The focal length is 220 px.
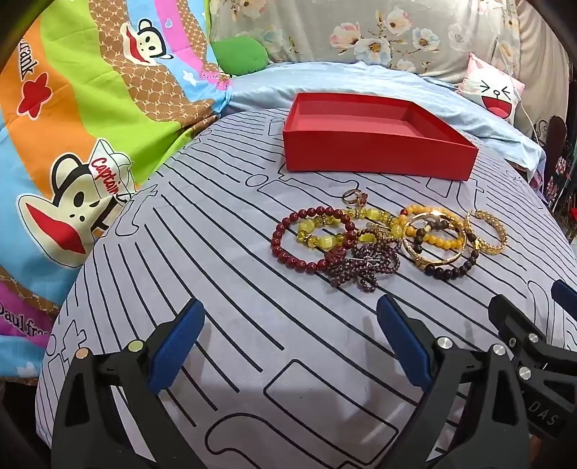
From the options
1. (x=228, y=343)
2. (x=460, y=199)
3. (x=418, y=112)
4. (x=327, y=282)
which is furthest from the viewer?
(x=418, y=112)

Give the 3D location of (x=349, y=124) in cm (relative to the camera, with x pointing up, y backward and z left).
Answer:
(19.8, -35.4, -10.9)

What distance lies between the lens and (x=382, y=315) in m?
0.11

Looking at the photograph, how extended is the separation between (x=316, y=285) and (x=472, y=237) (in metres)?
0.15

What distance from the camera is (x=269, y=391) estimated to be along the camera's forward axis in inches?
3.92

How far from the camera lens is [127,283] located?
0.15 metres

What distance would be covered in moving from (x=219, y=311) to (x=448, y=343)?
0.13 m

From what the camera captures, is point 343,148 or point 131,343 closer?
point 131,343

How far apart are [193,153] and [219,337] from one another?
0.951 feet

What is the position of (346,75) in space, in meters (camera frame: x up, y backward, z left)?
(0.623, -0.687, -0.226)

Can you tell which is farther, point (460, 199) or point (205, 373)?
point (460, 199)

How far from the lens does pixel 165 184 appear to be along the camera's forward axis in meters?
0.26

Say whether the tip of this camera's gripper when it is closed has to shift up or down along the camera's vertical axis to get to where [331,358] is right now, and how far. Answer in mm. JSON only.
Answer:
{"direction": "down", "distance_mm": 36}

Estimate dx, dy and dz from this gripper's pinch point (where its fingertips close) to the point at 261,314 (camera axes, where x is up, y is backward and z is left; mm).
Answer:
(-16, -4, 17)

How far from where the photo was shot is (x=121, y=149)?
0.27 meters

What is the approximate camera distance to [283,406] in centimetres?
9.3

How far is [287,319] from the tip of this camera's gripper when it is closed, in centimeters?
1.8

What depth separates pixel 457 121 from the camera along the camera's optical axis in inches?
17.40

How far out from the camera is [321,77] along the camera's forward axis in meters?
0.63

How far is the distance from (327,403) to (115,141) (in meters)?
0.43

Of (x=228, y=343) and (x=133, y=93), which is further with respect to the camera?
(x=133, y=93)

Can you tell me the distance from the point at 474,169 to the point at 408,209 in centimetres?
20.2

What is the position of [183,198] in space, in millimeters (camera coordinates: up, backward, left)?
(40, -228, 119)

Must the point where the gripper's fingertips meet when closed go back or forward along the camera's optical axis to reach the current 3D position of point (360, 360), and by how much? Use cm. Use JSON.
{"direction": "back", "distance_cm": 2.3}

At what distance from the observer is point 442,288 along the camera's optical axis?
0.434ft

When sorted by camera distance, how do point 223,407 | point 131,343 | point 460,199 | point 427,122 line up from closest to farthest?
point 131,343 → point 223,407 → point 460,199 → point 427,122

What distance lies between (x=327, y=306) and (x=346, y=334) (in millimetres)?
23
